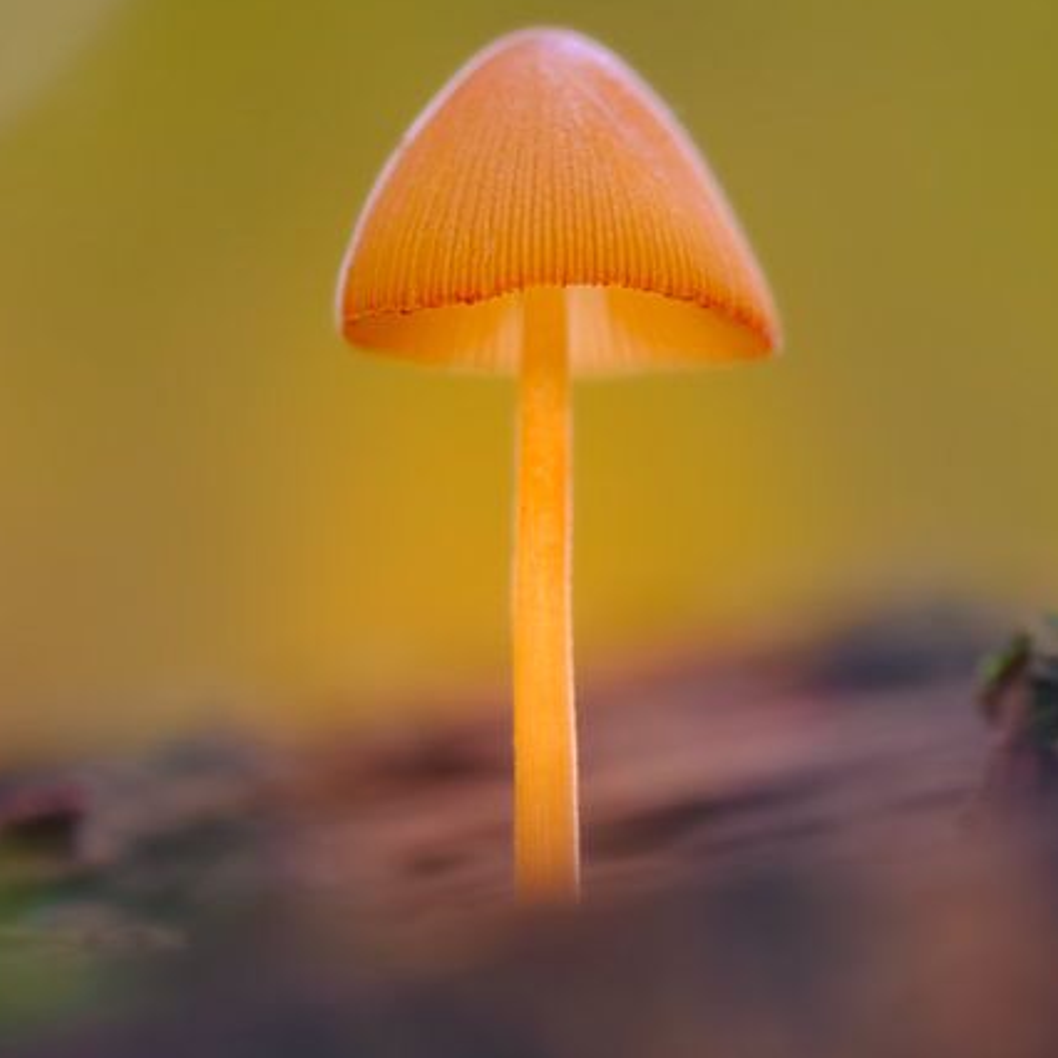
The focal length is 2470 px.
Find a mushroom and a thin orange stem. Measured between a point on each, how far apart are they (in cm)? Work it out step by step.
Mushroom: pixel (547, 304), depth ≈ 8.7 cm
Thin orange stem: pixel (545, 612), depth ≈ 8.2 cm
Gap in the image plane ≈ 1.1 cm
Depth gap = 8.7 − 8.2 = 0.5 cm
Total distance = √(gap in the image plane² + depth gap²) = √(1.1² + 0.5²) = 1.2 cm
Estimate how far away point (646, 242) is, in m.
0.081
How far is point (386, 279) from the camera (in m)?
0.080
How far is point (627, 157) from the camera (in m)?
0.082
